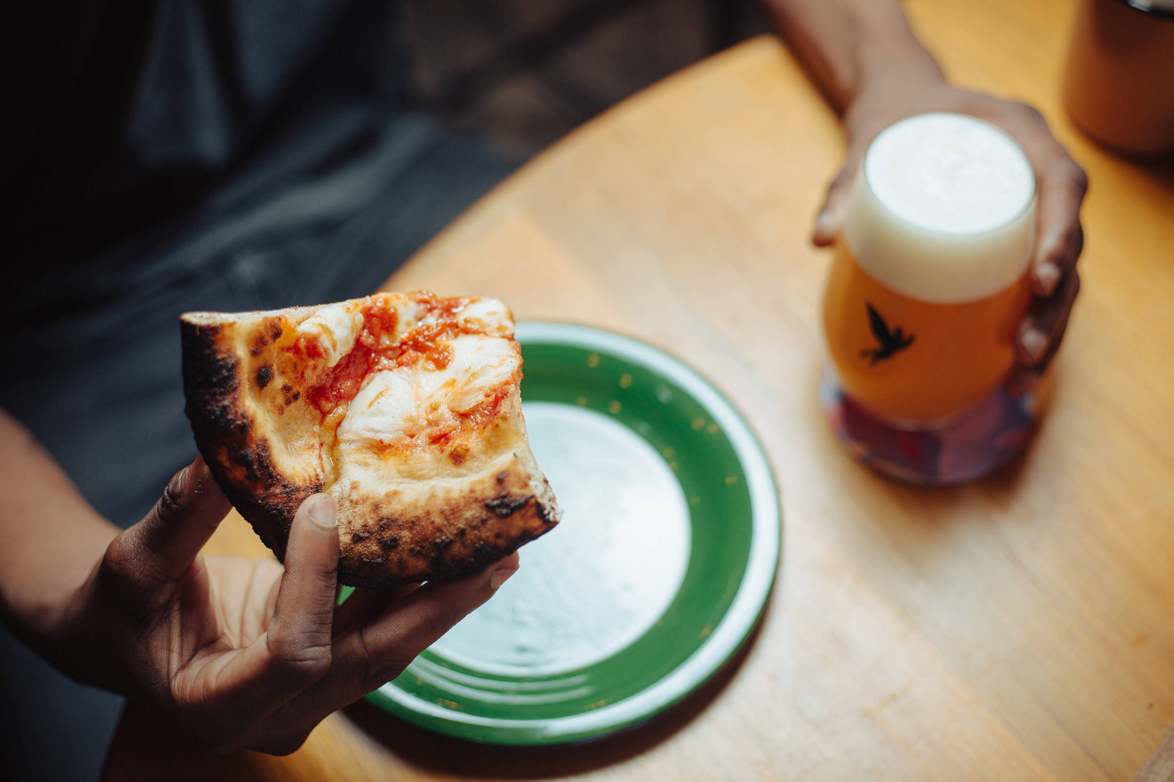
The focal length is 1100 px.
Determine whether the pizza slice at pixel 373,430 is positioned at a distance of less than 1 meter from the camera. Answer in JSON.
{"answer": true}
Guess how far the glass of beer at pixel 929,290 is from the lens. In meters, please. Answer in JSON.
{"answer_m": 0.43}
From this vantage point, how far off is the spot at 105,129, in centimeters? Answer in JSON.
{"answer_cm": 61}
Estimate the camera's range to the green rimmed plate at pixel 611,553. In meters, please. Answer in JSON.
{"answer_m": 0.48}
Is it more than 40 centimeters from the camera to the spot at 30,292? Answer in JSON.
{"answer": true}
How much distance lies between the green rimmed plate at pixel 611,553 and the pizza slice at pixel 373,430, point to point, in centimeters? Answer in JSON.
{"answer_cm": 13}
